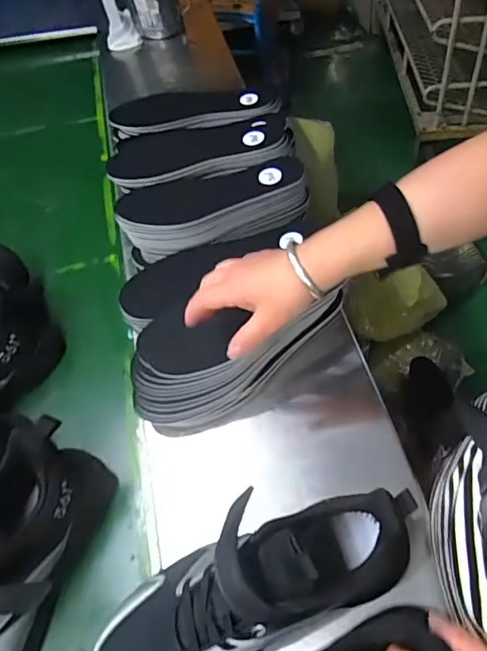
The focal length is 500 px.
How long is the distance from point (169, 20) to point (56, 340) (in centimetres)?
67.0

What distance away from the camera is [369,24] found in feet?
6.798

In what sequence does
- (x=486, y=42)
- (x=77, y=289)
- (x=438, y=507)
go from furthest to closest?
(x=486, y=42)
(x=77, y=289)
(x=438, y=507)

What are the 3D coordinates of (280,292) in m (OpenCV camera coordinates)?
(0.034, -0.030, 0.404)

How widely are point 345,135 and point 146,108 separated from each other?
1.247 metres

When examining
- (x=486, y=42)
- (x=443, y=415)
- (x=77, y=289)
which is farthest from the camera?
(x=486, y=42)

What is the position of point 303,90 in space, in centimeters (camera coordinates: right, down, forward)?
(27.7, -105.2, 210.2)

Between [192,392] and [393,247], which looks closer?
[393,247]

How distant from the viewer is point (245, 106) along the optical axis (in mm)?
719

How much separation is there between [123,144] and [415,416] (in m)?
0.775

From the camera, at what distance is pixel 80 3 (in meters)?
1.041

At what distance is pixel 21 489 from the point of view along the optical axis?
1.554 ft

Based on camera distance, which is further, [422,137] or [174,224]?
[422,137]

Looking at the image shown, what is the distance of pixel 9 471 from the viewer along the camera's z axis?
47.0 cm

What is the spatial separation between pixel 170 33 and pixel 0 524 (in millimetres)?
870

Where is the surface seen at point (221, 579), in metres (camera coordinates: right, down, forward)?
(-0.008, 0.166, 0.367)

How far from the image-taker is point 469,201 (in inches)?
13.54

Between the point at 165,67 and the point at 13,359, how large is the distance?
0.682 m

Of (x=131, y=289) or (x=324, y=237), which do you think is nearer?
(x=324, y=237)

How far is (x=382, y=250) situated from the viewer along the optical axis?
1.241 ft

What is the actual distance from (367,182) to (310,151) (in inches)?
25.34

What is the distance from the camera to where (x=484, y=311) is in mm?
1472

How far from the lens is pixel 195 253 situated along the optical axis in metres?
0.584
